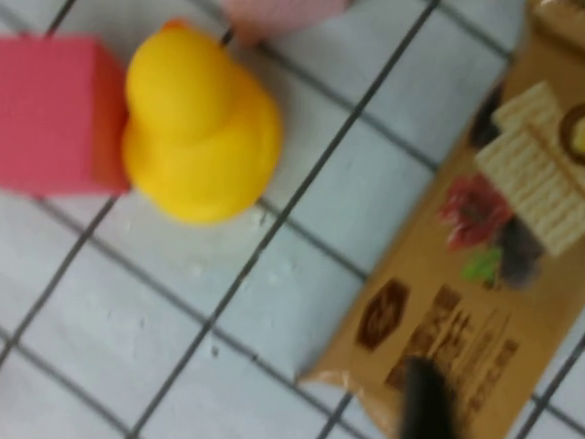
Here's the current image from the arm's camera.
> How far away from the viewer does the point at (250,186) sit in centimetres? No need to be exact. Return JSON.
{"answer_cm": 18}
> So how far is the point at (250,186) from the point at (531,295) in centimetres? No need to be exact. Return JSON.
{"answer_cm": 9}
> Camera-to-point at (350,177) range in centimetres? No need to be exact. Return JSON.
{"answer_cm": 20}
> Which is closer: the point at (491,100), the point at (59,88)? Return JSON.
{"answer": "point at (59,88)"}
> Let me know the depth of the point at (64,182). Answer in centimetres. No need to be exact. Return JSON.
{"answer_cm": 17}
